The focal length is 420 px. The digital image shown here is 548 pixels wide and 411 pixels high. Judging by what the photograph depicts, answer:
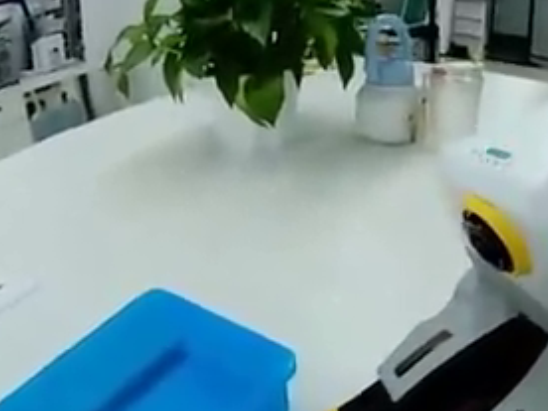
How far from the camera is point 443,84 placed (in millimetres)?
565

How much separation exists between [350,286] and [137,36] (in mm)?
463

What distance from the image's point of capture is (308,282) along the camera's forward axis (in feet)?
1.18

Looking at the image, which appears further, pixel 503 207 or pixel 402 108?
pixel 402 108

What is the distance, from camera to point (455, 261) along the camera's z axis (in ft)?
1.20

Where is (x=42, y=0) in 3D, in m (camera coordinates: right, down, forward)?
(-2.581, -2.237, 3.684)

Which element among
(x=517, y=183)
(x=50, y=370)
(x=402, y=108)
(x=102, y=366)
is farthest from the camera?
(x=402, y=108)

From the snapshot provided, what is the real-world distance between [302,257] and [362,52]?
1.269 feet

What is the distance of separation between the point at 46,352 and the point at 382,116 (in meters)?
0.56

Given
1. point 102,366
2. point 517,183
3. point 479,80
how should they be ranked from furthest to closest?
1. point 479,80
2. point 102,366
3. point 517,183

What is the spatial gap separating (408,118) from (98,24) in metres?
3.00

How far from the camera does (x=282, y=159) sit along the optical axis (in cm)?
61.9

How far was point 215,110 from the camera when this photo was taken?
0.93 metres

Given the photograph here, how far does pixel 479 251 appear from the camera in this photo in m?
0.11

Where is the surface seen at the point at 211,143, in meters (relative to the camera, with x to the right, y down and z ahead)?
(-0.109, -0.107, 0.718)

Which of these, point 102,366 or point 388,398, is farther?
point 102,366

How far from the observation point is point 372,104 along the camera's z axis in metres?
0.64

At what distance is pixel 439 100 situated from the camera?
22.71 inches

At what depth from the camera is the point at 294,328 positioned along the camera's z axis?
31.0 cm

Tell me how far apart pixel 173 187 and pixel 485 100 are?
786mm

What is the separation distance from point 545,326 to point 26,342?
1.225 feet

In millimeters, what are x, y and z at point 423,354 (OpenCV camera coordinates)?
(57, 58, 148)

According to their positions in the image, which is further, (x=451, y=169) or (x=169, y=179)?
(x=169, y=179)
